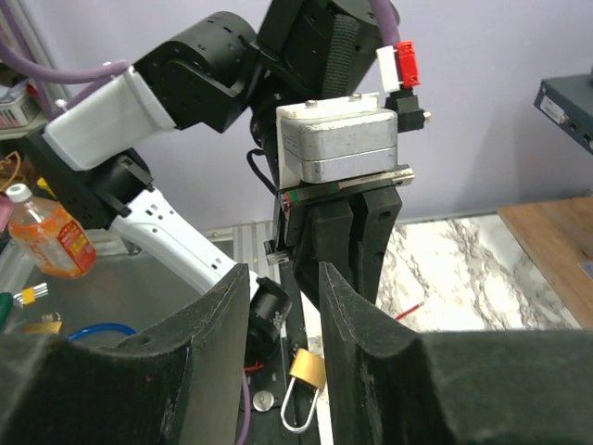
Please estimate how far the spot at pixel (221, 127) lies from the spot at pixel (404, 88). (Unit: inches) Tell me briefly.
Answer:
The distance is about 5.9 inches.
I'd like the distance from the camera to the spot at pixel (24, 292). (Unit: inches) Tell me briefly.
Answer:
Around 26.9 inches.
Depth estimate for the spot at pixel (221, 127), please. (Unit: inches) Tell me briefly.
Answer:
I'd say 10.3 inches.
